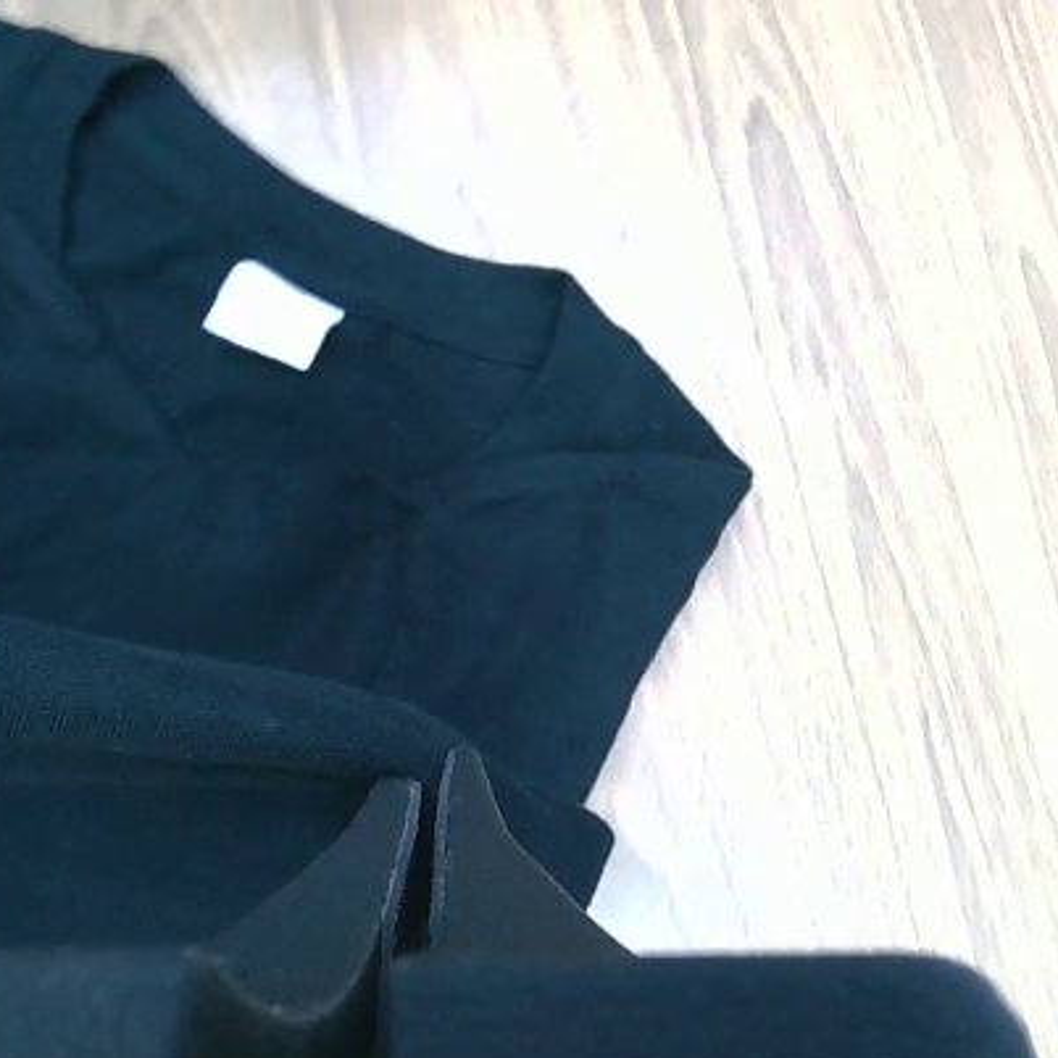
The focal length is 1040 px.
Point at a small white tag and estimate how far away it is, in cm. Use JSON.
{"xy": [275, 309], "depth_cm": 29.5}
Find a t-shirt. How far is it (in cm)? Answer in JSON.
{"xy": [27, 503], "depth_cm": 28.5}
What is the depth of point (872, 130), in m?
0.311
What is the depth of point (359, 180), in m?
0.301
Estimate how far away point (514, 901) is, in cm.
9.2
